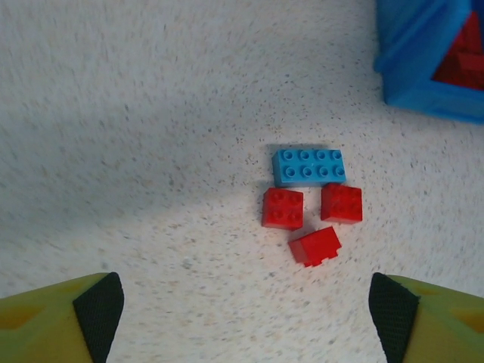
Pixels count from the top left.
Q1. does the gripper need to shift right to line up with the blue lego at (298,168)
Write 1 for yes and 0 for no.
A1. 1

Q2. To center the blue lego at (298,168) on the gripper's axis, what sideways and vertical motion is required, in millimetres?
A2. 46 right, 38 down

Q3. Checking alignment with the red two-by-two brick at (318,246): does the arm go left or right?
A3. right

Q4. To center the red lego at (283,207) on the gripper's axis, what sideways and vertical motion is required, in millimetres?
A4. 31 right, 62 down

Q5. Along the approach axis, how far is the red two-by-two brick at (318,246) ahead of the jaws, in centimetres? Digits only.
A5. 12.1

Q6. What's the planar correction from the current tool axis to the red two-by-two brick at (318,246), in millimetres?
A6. 58 right, 81 down

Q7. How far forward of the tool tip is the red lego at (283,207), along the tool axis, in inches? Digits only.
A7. 5.8

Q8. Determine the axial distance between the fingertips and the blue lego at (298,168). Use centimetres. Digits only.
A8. 17.6

